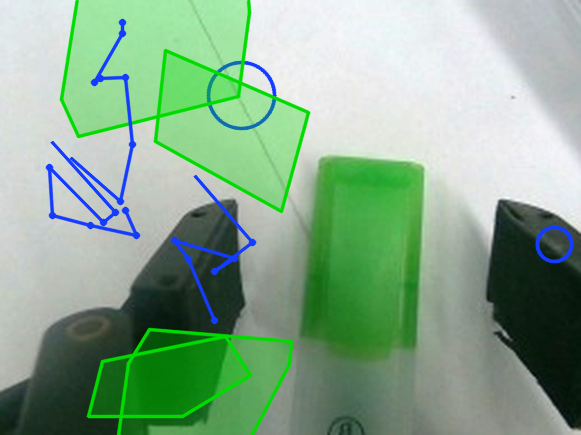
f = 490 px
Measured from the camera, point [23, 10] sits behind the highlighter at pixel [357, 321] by four centimetres.
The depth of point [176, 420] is seven centimetres.
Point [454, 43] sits twelve centimetres from the camera.
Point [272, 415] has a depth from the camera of eleven centimetres.
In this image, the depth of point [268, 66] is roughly thirteen centimetres.
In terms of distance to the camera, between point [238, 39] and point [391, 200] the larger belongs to point [238, 39].
